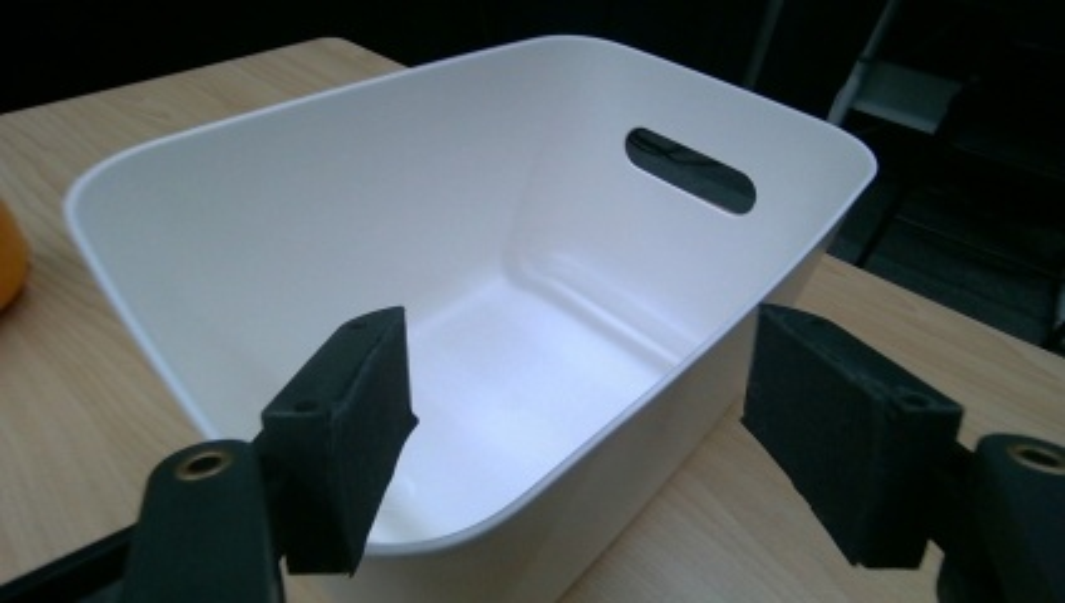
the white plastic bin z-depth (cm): 36.1
